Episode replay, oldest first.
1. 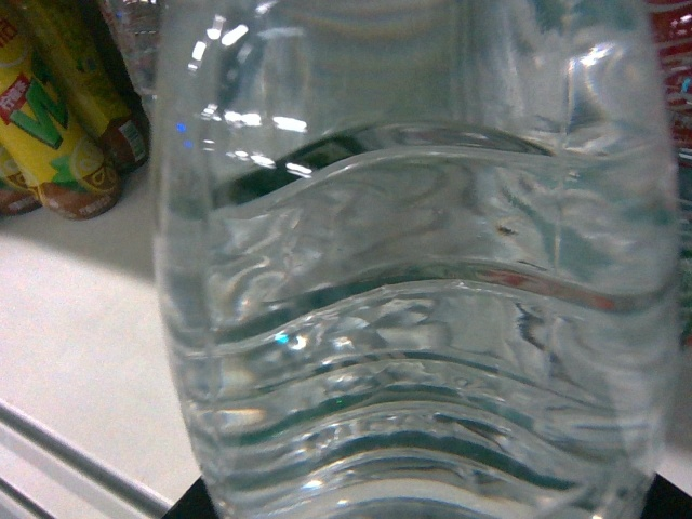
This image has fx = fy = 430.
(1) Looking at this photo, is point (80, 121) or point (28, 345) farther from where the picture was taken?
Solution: Point (80, 121)
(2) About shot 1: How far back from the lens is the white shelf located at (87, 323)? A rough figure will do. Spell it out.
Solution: Twenty-nine centimetres
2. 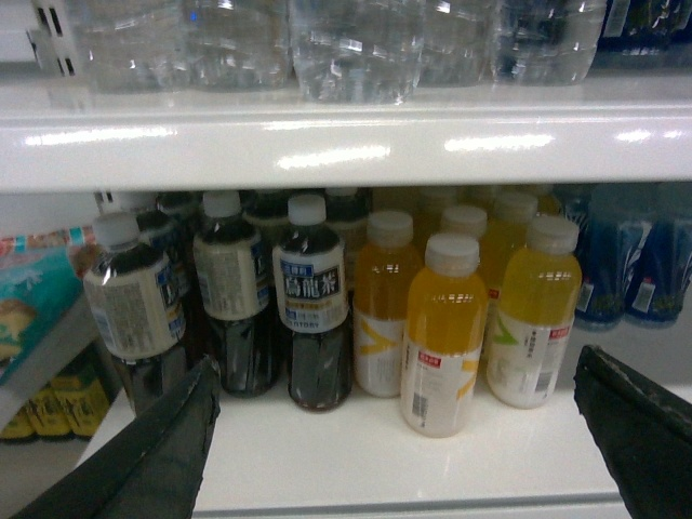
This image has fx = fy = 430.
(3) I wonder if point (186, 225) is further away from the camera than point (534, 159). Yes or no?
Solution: Yes
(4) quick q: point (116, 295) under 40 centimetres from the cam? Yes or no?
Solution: Yes
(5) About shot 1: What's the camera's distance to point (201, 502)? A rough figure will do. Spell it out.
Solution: Eight centimetres
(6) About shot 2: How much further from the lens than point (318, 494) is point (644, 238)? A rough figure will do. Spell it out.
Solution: Thirteen centimetres
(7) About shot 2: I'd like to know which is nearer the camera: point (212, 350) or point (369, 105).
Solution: Point (369, 105)
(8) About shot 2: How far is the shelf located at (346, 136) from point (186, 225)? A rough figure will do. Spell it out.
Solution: Twenty-six centimetres
